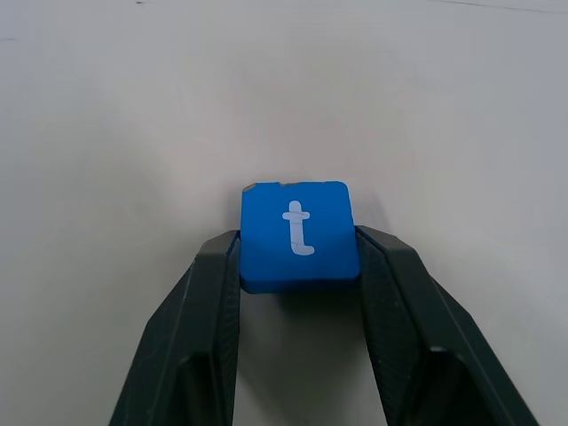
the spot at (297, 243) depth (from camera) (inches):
3.6
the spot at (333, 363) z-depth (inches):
3.5
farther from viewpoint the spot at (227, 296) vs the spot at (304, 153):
spot at (304, 153)
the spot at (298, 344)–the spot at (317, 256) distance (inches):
1.0
